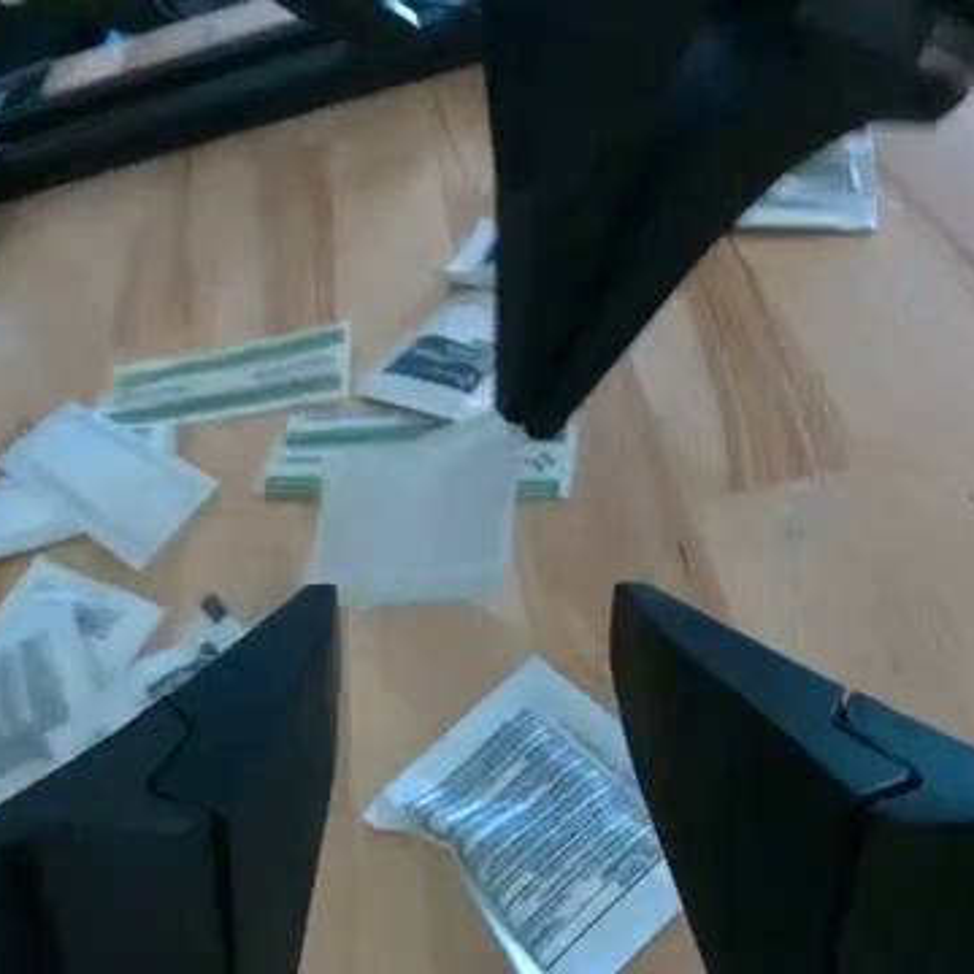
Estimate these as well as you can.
gap between jaw tips and the plain white packet at pixel x=131, y=491 (centimeters)?
18.2 centimetres
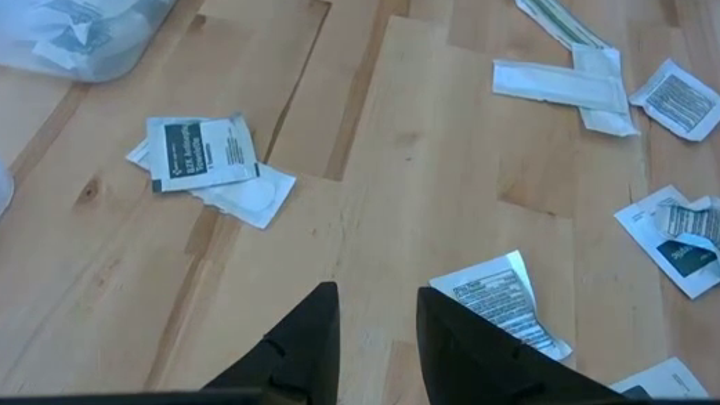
gap between jaw tips and the white printed packet at pixel x=677, y=100 (centimeters)?
30.7 centimetres
